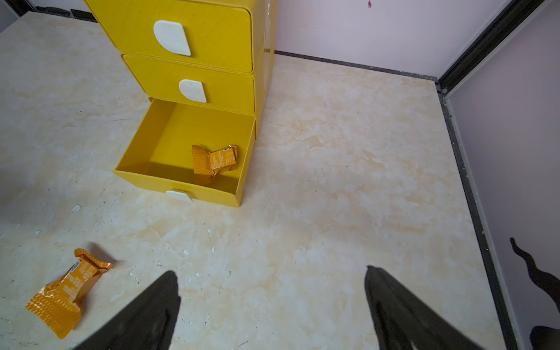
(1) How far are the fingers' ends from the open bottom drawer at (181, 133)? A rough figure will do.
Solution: ~367 mm
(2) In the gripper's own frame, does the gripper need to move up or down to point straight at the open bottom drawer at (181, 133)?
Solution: down
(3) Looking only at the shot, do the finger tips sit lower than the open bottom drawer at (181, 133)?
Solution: yes
